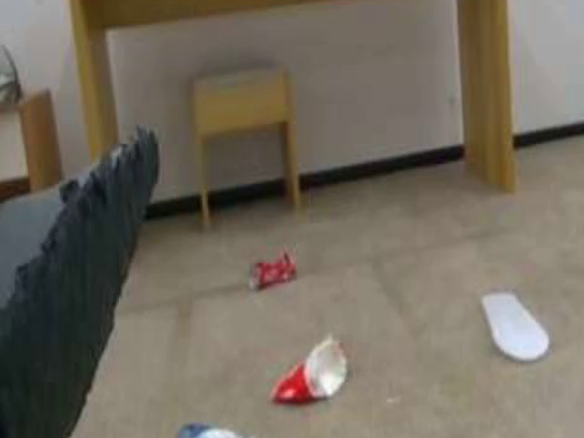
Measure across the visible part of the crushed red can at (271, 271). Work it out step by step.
Physical span ≈ 13.0 cm
Edge pixels: (249, 280), (294, 263)
Span in pixels = sqrt((294 - 249)^2 + (280 - 263)^2) = 48 px
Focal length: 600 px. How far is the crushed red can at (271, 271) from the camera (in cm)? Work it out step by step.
Depth = focal length * physical span / span in pixels = 600 * 13.0 / 48 = 162.5 cm
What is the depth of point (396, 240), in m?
1.85
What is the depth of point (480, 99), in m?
2.25
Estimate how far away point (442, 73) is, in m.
2.51
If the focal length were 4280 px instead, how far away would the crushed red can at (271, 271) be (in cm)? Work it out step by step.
Depth = focal length * physical span / span in pixels = 4280 * 13.0 / 48 = 1159.2 cm
